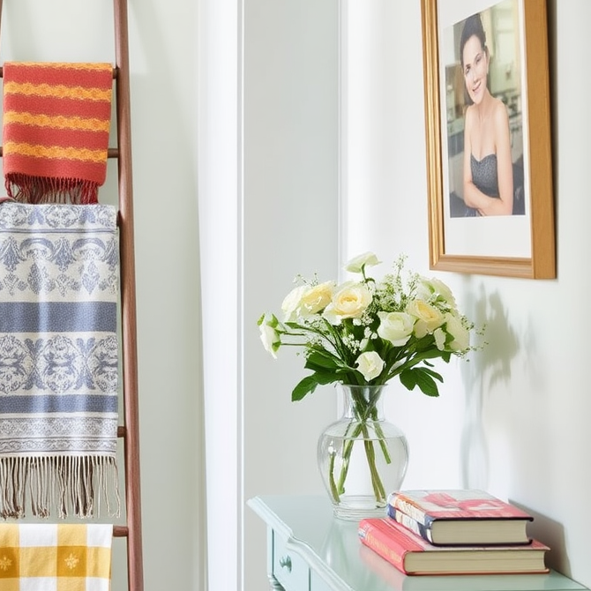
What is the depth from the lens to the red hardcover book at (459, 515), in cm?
187.4
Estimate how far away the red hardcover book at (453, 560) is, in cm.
187.2
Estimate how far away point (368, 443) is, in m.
2.27
